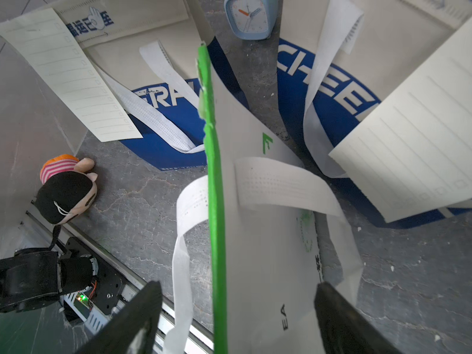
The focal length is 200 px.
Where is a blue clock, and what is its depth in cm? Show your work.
Location: (252, 15)
Opposite edges: (228, 19), (275, 19)
Size in pixels = 275 - 228 = 47 px
Real size ~ 9.5 cm
Distance = focal length * real size / size in pixels = 200 * 9.5 / 47 = 40.4 cm
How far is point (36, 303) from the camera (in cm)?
31.4
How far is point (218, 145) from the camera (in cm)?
8.5
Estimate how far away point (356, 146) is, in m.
0.146
